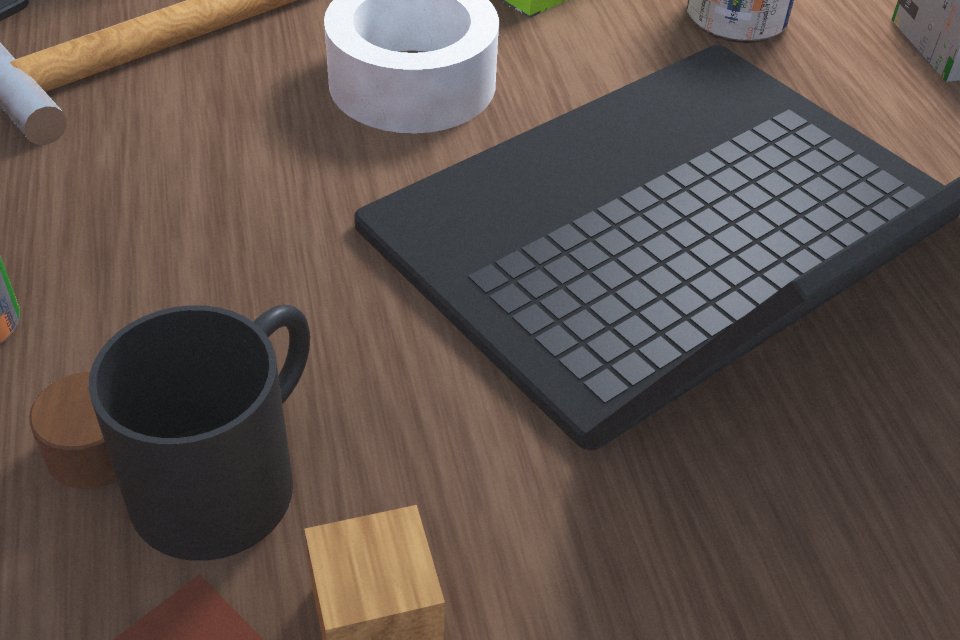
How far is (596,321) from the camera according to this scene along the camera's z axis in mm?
606

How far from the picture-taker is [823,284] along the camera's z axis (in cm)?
39.2

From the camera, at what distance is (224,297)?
62.6 cm

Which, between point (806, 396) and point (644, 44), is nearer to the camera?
point (806, 396)

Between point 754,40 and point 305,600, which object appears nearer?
point 305,600

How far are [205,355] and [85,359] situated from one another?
0.105 meters

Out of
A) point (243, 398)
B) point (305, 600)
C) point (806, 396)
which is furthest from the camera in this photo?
point (806, 396)

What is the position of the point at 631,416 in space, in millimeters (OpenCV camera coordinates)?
(67, 43, 510)

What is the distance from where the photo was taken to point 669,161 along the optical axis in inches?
27.67

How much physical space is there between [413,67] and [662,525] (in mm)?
325

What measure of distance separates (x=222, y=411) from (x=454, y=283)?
146 millimetres

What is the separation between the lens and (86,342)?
60.0 centimetres

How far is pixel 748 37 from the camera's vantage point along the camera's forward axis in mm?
811

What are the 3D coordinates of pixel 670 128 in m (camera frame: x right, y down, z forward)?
(0.121, -0.121, 0.726)

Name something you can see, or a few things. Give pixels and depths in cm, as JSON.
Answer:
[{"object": "mug", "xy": [193, 395], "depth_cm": 54.1}, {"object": "cube", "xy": [375, 578], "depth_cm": 45.6}]

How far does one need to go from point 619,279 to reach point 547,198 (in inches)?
3.03

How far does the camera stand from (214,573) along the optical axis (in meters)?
0.508

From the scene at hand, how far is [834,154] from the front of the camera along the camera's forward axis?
71.2 cm
